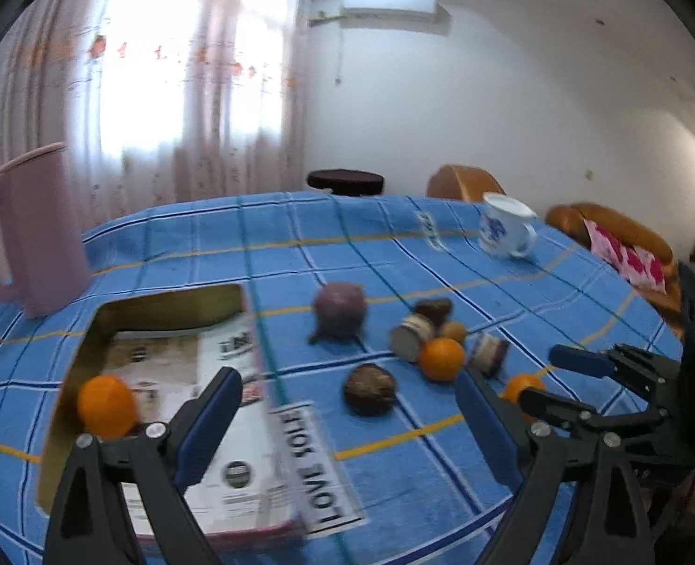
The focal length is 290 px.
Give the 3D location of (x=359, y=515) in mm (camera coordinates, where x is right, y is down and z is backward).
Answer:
(7, 127, -119)

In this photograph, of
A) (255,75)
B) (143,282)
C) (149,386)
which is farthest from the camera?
(255,75)

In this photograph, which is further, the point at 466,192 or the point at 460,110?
the point at 460,110

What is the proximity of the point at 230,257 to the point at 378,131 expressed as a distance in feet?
7.72

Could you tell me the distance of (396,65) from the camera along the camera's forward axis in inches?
76.37

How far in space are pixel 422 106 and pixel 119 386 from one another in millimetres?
2651

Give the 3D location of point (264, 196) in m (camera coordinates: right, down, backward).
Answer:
(-0.136, -0.143, -0.443)

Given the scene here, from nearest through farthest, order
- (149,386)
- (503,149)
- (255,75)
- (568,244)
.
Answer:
(149,386)
(568,244)
(255,75)
(503,149)

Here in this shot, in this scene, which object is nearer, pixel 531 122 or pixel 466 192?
pixel 466 192

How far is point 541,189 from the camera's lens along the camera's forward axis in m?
2.16

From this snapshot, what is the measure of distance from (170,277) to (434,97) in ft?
8.32

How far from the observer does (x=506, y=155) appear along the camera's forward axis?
2.12 m

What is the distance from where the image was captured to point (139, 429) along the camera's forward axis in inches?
5.53

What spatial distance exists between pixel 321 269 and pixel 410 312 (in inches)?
5.08

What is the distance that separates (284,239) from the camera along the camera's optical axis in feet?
1.36

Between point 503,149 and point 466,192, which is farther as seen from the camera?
point 503,149

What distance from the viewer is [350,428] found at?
0.17 metres

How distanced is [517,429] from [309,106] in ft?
9.07

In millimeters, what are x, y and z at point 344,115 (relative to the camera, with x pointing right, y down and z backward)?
(-27, -1498, -2256)

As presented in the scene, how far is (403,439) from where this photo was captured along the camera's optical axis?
0.17 metres

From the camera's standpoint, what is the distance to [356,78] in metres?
2.07

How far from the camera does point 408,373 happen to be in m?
0.22

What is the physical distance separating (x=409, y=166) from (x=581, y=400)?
8.177ft
